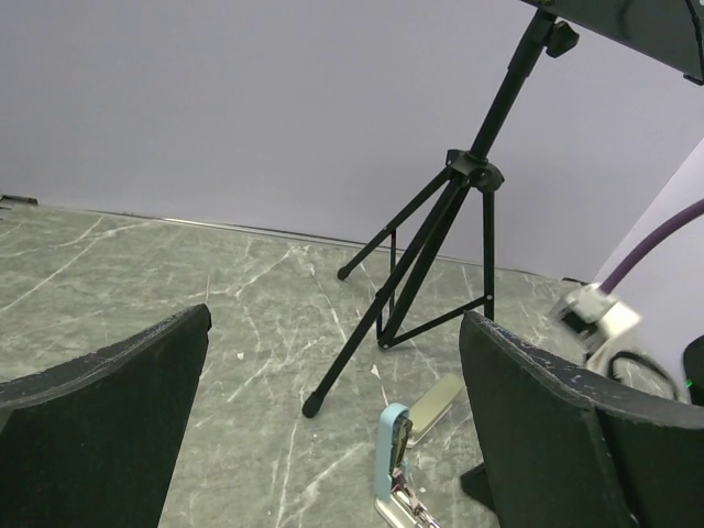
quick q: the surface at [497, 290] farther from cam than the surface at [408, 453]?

Yes.

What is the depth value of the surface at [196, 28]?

56.8 centimetres or so.

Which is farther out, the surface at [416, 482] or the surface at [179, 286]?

It's the surface at [179, 286].

